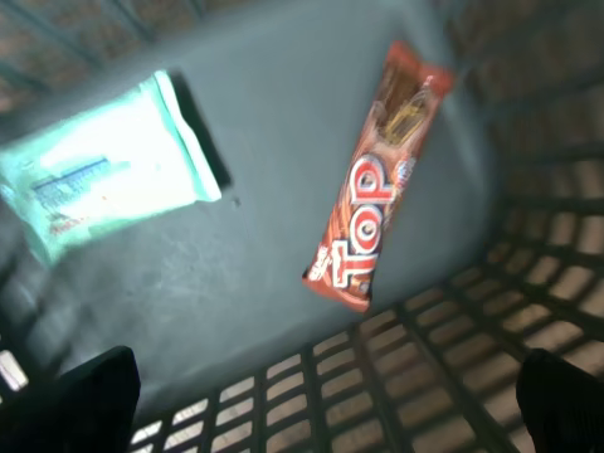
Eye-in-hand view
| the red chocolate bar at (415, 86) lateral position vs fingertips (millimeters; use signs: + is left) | -62 |
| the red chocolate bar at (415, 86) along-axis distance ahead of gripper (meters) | 0.223 |
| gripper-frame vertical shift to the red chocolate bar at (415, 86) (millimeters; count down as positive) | -36 |
